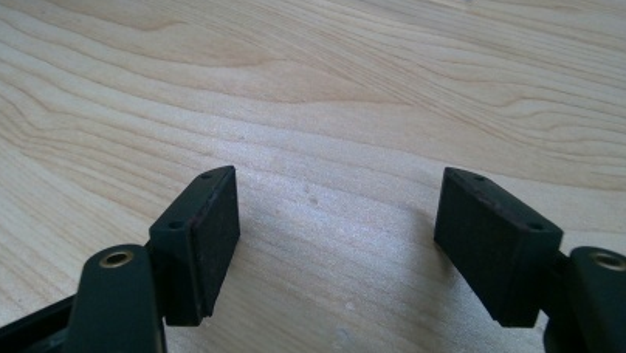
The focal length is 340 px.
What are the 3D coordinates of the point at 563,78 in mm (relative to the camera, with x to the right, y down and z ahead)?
(104, -41, 141)

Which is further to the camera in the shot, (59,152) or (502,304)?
(59,152)

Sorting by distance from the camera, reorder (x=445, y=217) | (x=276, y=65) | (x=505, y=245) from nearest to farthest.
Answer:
(x=505, y=245) → (x=445, y=217) → (x=276, y=65)

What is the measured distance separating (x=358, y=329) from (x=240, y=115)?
0.084 metres

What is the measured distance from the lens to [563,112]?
132mm

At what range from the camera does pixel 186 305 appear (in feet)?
0.215

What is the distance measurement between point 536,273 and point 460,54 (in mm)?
109

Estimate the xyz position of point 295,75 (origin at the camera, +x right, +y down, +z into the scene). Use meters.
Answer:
(-0.007, -0.041, 0.138)

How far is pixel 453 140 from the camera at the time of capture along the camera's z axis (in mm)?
124

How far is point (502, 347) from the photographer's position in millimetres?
92

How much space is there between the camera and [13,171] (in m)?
0.115

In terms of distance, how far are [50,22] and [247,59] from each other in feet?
0.312

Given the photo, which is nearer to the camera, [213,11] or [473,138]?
[473,138]

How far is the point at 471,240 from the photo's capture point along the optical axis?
78mm

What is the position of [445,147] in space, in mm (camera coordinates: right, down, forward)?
(48, -10, 123)

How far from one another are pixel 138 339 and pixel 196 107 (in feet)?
0.327

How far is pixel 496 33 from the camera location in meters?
0.153

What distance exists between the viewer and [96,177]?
115 mm

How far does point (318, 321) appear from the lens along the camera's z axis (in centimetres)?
9.4

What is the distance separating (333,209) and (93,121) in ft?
0.316

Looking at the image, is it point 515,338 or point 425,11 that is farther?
point 425,11

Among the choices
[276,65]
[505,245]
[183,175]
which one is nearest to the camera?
[505,245]

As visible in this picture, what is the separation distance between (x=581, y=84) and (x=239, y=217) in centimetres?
14.8
